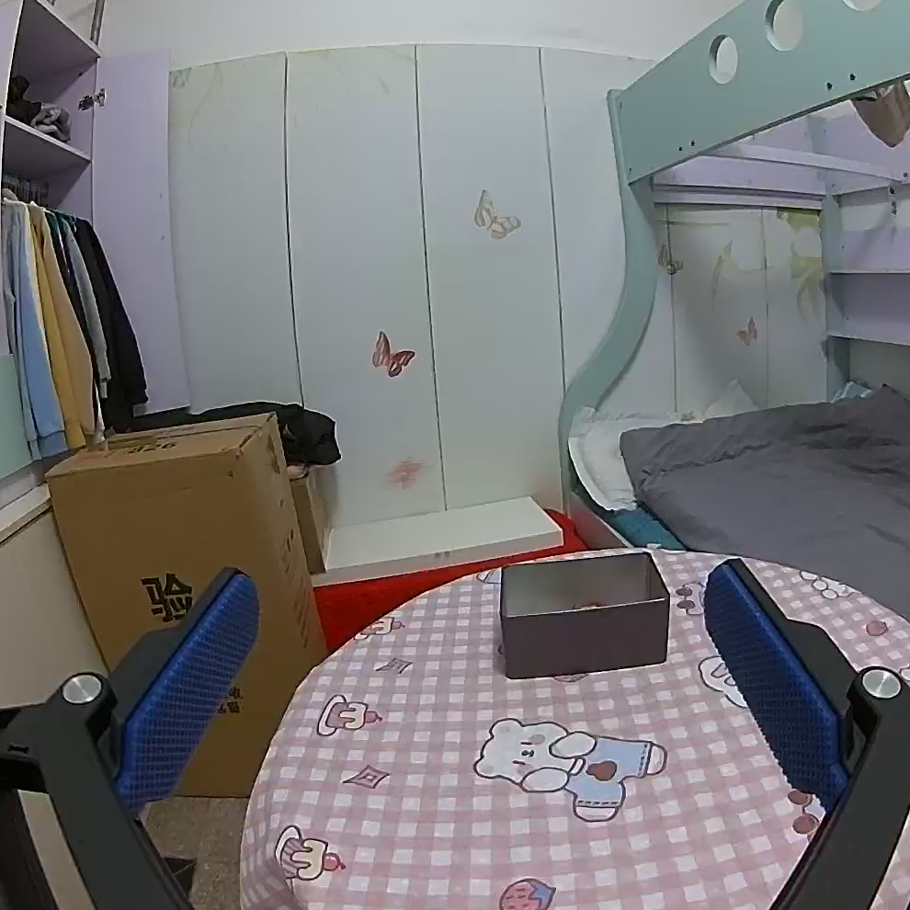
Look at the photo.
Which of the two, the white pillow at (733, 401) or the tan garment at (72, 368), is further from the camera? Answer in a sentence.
Depth comparison of the white pillow at (733, 401) and the tan garment at (72, 368): the farther is the white pillow.
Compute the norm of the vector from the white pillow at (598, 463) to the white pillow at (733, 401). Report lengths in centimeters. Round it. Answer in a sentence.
The actual distance between the white pillow at (598, 463) and the white pillow at (733, 401) is close to 58 cm.
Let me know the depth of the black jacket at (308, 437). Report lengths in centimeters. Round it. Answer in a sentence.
The z-distance from the camera to the black jacket at (308, 437) is 135 cm.
